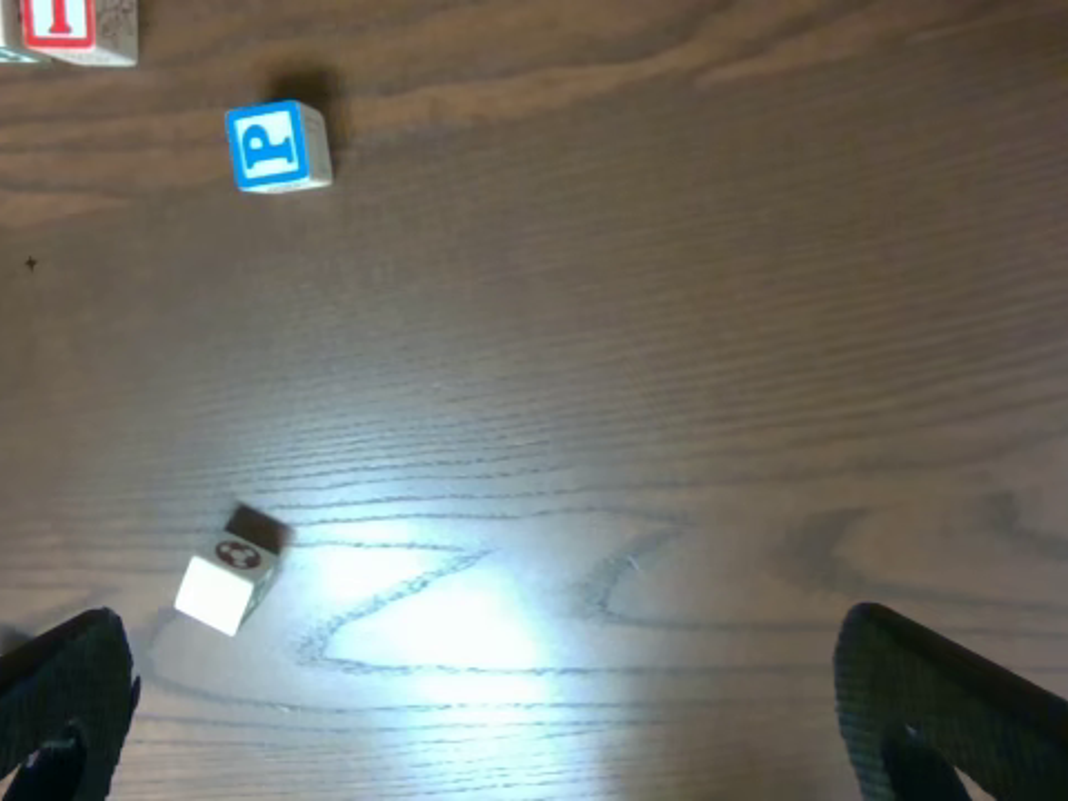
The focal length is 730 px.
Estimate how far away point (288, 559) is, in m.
0.346
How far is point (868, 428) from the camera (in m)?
0.297
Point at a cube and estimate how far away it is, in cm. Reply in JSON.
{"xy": [279, 130], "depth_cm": 27.2}
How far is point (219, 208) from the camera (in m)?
0.313
